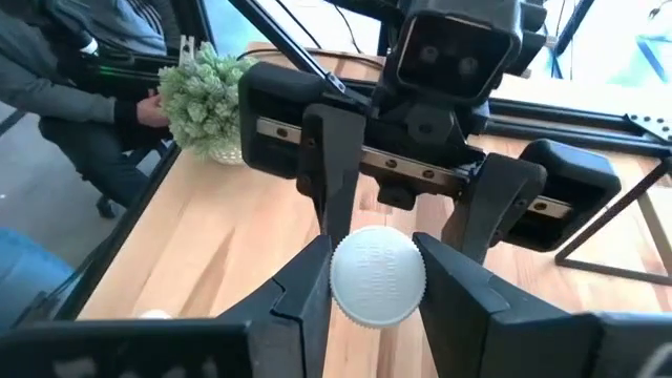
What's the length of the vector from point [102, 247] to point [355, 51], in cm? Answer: It's about 54.1 centimetres.
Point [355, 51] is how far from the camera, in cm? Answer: Somewhere near 67.9 centimetres.
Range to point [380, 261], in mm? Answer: I'd say 91 millimetres.
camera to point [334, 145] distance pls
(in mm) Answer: About 152 millimetres.
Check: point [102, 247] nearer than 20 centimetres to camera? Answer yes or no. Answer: no
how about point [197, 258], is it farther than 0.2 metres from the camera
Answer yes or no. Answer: yes
